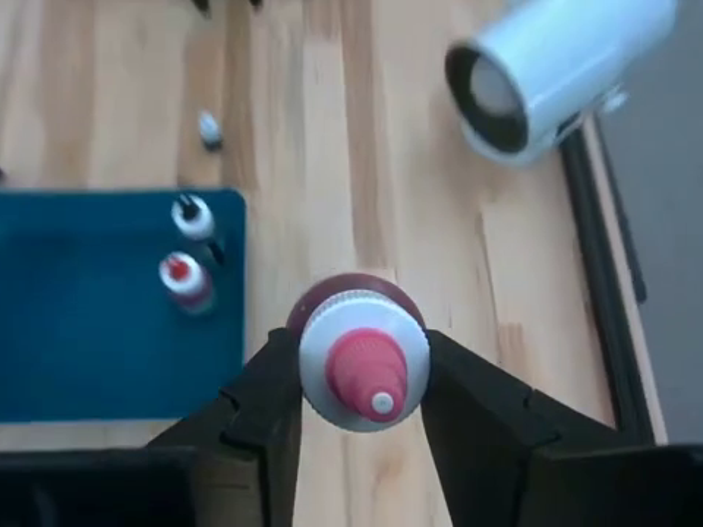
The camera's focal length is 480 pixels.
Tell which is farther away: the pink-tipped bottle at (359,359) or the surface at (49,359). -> the surface at (49,359)
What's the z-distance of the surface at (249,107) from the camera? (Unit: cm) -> 49.6 cm
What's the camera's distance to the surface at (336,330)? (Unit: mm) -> 94 mm
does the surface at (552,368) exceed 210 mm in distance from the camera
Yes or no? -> yes
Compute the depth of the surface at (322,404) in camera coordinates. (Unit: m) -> 0.093 m
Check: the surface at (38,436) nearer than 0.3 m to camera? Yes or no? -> no
